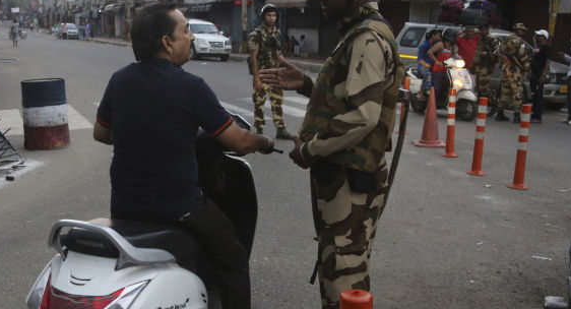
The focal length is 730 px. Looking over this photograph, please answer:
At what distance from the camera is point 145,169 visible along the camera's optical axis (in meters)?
3.12

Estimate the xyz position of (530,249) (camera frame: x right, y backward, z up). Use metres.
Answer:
(1.96, -6.06, -0.77)

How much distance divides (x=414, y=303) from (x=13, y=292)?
8.69ft

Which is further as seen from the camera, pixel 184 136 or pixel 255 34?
pixel 255 34

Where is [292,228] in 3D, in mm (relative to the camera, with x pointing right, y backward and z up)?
(54, -6418, -651)

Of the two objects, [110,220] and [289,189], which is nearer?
[110,220]

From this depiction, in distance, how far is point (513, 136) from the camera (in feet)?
40.1

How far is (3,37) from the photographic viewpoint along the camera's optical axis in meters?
72.5

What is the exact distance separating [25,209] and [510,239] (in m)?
4.51

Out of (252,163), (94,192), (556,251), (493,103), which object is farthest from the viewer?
(493,103)

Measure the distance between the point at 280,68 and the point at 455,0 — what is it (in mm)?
16262

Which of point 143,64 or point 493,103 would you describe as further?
point 493,103

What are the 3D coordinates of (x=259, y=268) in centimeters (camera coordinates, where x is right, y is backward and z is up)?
(-19, -525, -83)

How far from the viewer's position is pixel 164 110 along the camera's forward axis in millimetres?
3058

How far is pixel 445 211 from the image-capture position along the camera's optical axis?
7234 millimetres

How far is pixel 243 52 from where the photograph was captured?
128 feet

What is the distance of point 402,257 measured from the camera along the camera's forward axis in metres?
5.73

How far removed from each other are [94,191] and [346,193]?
5.00 m

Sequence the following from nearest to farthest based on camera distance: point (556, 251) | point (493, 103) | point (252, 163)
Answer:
point (556, 251) → point (252, 163) → point (493, 103)

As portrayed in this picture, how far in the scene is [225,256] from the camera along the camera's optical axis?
3339 mm

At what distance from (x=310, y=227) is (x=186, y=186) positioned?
3386mm

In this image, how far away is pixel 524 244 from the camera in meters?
6.20

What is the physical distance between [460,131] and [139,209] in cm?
1016
